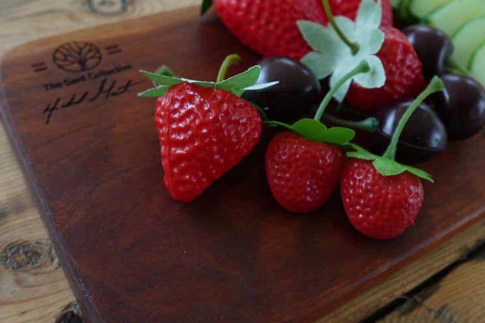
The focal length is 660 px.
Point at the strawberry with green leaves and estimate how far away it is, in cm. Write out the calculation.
Position in the image: (385, 184)
Opposite edges: (366, 234), (434, 76)
Span in the image = sqrt((434 - 366)**2 + (234 - 76)**2) = 172 px
Real span ~ 5.3 cm
Distance = focal length * real span / span in the image = 660 * 5.3 / 172 = 20.3 cm
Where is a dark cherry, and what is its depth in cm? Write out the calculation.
Position in the image: (285, 90)
Opposite edges: (257, 79), (319, 103)
Span in the image = sqrt((319 - 257)**2 + (103 - 79)**2) = 66 px
Real span ~ 2.1 cm
Distance = focal length * real span / span in the image = 660 * 2.1 / 66 = 21.0 cm
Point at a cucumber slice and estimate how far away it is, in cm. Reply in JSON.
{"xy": [472, 11], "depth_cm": 29.6}
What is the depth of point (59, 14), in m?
0.28
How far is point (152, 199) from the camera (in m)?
0.21
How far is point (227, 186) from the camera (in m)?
0.22
